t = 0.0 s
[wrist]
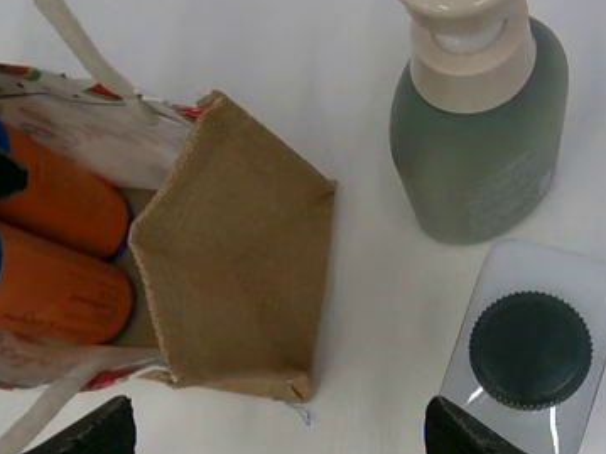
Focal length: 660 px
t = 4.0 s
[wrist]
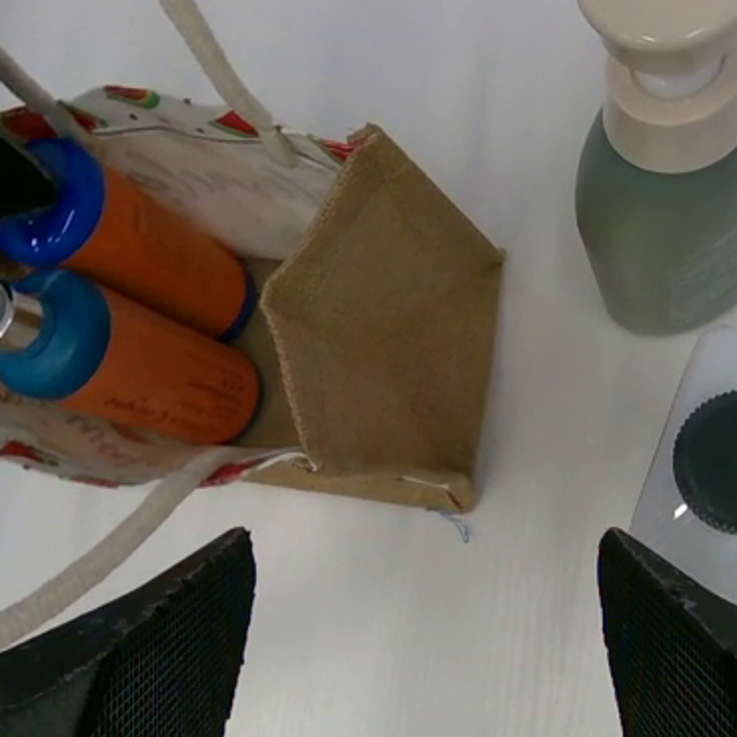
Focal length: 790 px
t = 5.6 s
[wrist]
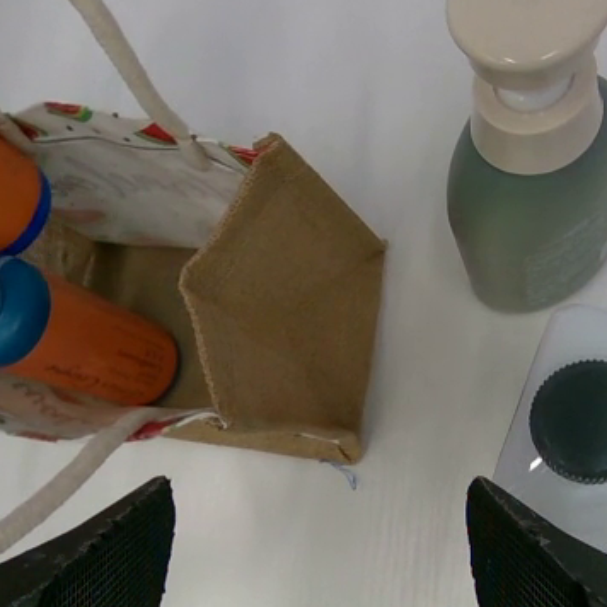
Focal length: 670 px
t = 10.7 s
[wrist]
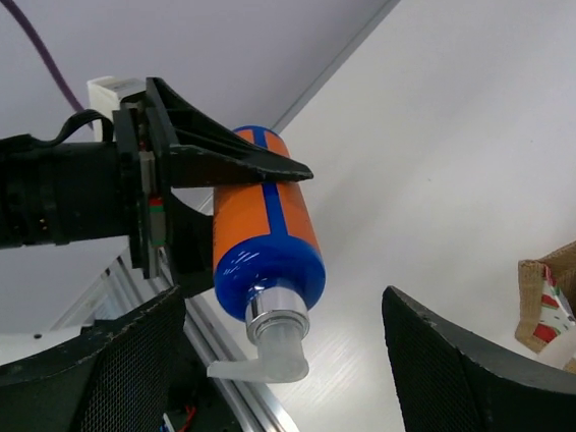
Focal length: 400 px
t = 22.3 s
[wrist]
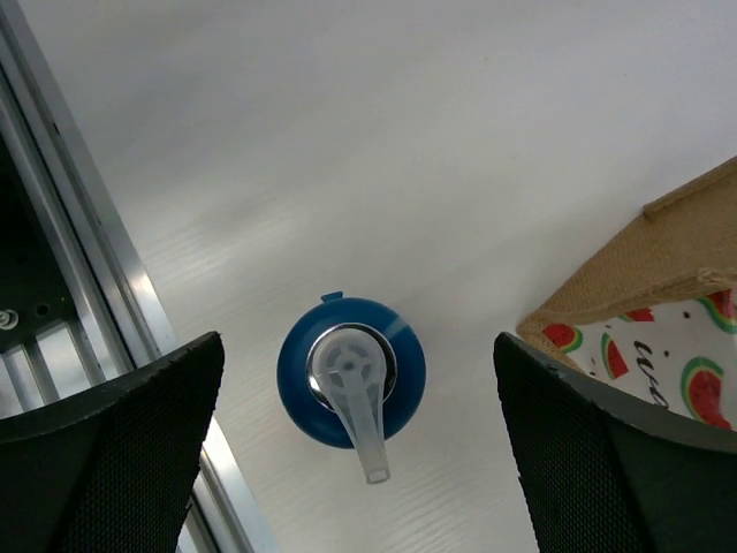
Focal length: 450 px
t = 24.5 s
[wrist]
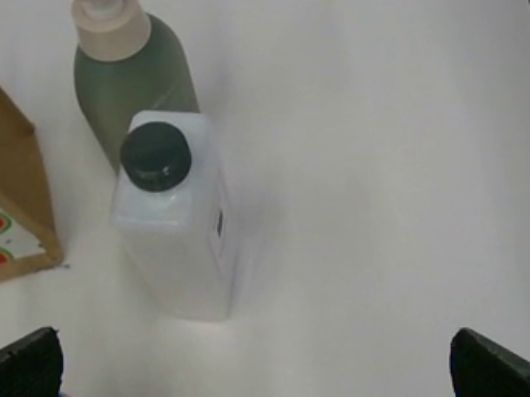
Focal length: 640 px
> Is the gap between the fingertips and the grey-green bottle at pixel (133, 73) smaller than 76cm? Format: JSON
{"estimate": true}
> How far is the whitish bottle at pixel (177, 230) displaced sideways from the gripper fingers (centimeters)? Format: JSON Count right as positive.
{"right_cm": -4.3}
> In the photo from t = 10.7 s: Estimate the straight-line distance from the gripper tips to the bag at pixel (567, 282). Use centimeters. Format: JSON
{"estimate_cm": 19.4}
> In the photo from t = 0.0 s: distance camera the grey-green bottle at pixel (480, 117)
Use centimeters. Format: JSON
{"estimate_cm": 25.5}
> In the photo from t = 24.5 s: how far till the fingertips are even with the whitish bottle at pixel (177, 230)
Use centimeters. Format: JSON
{"estimate_cm": 14.1}
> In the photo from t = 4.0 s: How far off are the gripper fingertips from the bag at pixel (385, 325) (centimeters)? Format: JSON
{"estimate_cm": 18.6}
